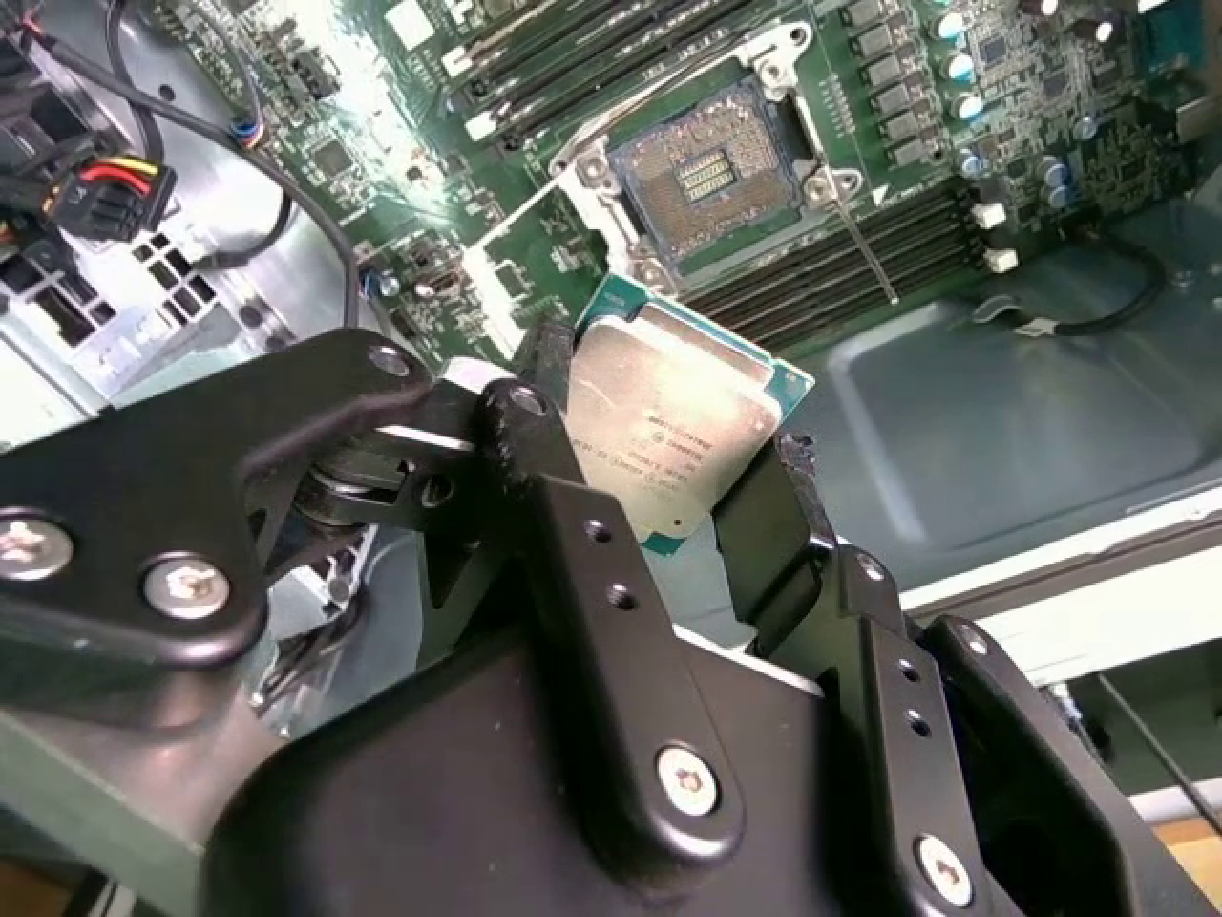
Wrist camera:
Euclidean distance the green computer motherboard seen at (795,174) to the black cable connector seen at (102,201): 0.227 m
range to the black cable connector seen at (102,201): 0.212 m
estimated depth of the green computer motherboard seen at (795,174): 0.281 m
